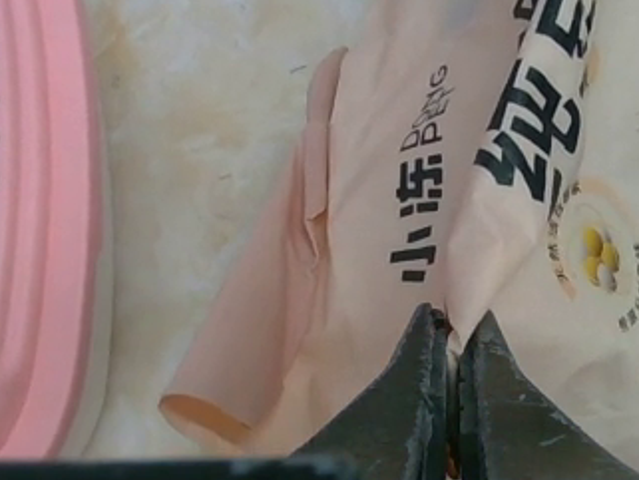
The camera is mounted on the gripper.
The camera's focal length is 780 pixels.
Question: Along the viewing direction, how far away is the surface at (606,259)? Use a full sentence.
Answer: Measured from the camera, the surface at (606,259) is 174 millimetres away.

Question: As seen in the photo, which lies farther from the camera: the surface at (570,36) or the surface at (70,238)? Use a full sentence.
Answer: Between the surface at (570,36) and the surface at (70,238), the more distant from the lens is the surface at (70,238).

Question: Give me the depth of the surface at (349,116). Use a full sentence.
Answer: The estimated depth of the surface at (349,116) from the camera is 209 millimetres.

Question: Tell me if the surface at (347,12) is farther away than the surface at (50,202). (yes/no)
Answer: Yes.

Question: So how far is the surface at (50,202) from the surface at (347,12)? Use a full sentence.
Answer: A string stretched from the surface at (50,202) to the surface at (347,12) would measure 168 millimetres.

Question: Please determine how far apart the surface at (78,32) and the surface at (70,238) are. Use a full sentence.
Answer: The vector from the surface at (78,32) to the surface at (70,238) has a length of 76 millimetres.

